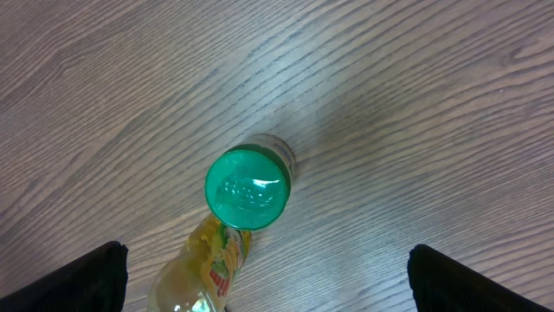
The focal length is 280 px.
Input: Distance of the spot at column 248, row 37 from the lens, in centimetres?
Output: Approx. 27.0 cm.
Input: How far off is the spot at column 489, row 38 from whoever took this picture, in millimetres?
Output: Approx. 244 mm.
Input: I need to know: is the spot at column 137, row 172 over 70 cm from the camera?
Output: Nope.
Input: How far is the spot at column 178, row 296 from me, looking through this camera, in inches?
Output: Approx. 7.8 in.
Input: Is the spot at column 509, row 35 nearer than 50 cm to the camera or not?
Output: Yep.
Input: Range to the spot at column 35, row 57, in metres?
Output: Approx. 0.303 m.
